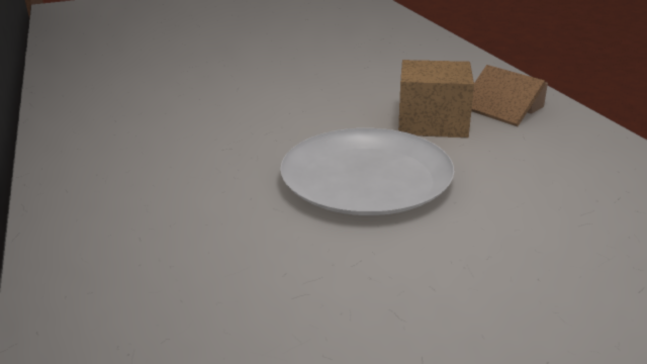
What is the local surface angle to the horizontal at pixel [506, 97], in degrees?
36

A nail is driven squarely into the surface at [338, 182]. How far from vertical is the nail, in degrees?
0

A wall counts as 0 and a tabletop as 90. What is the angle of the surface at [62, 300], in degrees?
90

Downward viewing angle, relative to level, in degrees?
30

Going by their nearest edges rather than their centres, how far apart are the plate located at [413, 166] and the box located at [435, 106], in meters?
0.034

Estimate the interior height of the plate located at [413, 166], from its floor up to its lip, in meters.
0.023

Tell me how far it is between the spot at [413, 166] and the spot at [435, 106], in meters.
0.125

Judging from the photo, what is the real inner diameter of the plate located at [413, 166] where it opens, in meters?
0.248

